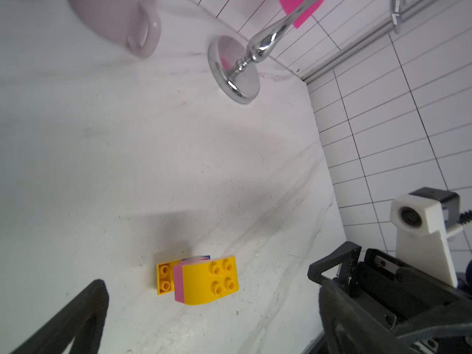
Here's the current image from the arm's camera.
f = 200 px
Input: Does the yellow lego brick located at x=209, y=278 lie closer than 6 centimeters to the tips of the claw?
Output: no
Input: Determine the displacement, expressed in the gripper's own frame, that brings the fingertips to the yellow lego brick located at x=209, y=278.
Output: left by 0.5 centimeters, then down by 8.2 centimeters, then forward by 7.0 centimeters
